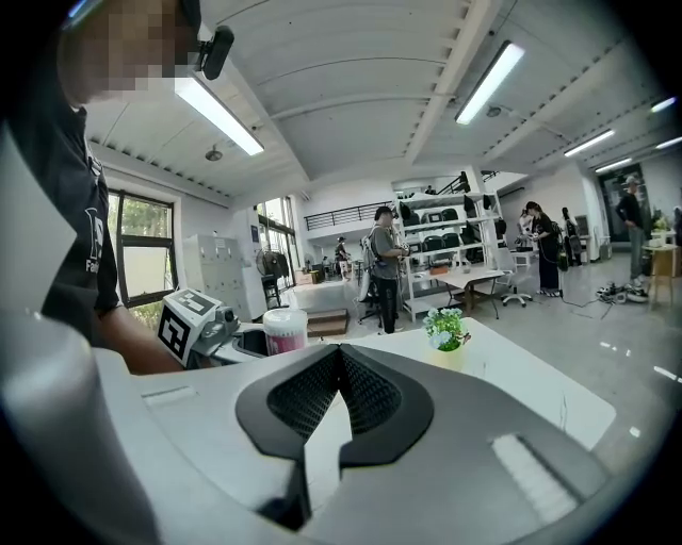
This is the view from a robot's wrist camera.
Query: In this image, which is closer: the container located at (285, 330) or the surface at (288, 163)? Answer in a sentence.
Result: The container located at (285, 330) sits closer.
